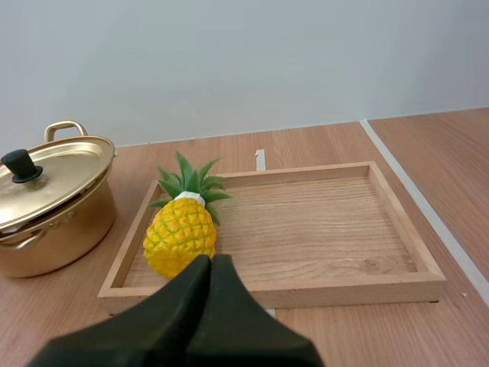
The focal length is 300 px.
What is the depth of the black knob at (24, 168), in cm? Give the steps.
Real span ≈ 3.1 cm
Endpoints: (14, 150), (30, 180)
Apparent span = √((30 − 14)² + (180 − 150)²) = 34 px
Distance from the camera = focal length × real span ÷ apparent span = 300 × 3.1 ÷ 34 = 27.4 cm
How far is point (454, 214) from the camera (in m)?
0.28
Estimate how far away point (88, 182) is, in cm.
27.1
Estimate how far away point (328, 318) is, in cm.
21.6
